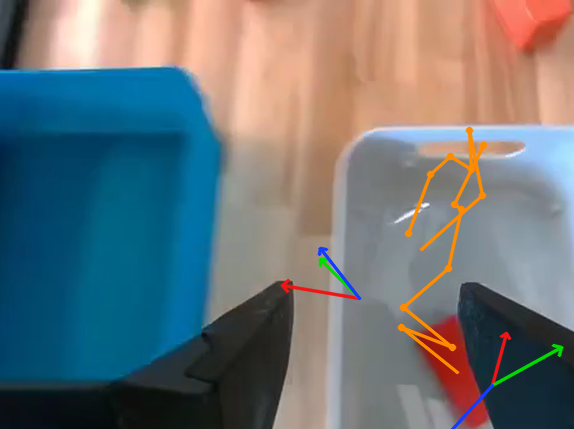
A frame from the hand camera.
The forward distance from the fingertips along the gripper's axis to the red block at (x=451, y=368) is 10.6 centimetres.
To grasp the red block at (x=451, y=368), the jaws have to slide right.
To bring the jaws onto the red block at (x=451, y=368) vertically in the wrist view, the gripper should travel 10.4 centimetres down.
